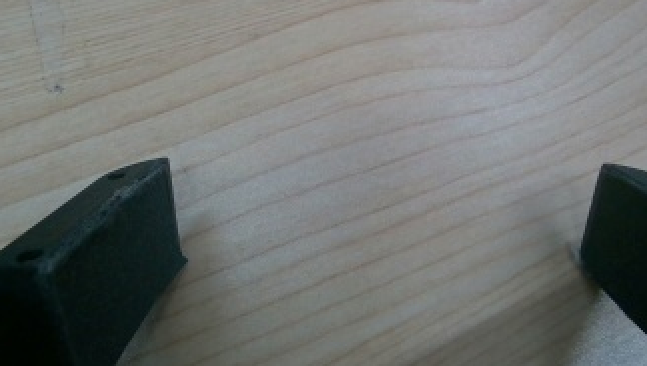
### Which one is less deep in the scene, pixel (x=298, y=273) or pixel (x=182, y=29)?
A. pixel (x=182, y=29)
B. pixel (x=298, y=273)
B. pixel (x=298, y=273)

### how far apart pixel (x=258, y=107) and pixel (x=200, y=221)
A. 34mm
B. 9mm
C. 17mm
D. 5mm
A. 34mm

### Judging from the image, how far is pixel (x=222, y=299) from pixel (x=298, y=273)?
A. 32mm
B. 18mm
B. 18mm

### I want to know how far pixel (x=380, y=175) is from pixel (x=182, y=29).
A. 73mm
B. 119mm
A. 73mm

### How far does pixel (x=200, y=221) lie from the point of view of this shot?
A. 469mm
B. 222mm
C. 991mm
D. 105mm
D. 105mm

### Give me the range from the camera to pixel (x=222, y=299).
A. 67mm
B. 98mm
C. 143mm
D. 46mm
B. 98mm

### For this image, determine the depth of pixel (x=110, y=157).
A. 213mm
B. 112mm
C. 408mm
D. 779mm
B. 112mm

